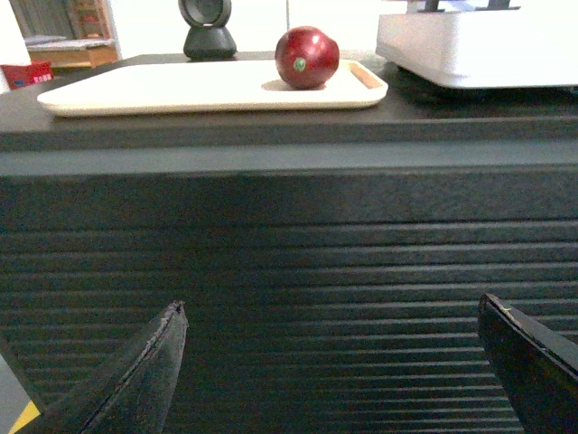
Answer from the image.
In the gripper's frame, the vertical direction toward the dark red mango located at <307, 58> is up.
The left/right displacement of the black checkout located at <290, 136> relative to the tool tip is 1.2 cm left.
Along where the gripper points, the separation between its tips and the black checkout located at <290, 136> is 20.1 cm.
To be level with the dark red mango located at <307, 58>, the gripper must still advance 29.4 cm.
